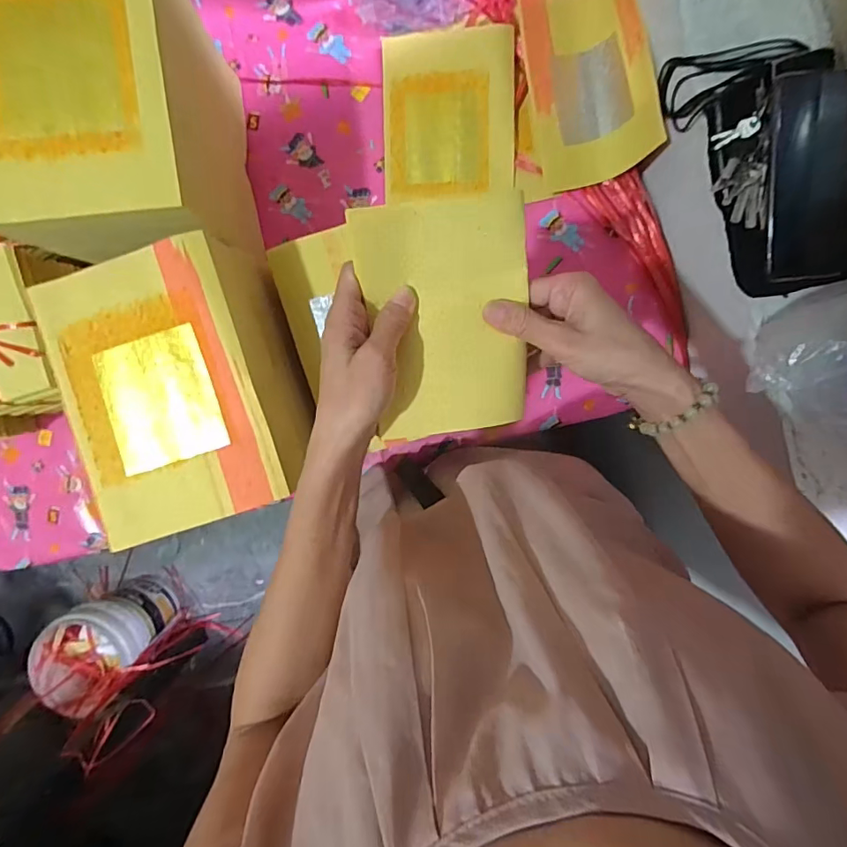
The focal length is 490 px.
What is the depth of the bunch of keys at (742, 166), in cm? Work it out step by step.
Endpoints: (760, 86), (760, 229)
Actual size: about 13.1 cm
Size in pixels = 229 - 86 = 143 px
Distance = focal length * actual size / size in pixels = 490 * 13.1 / 143 = 44.9 cm
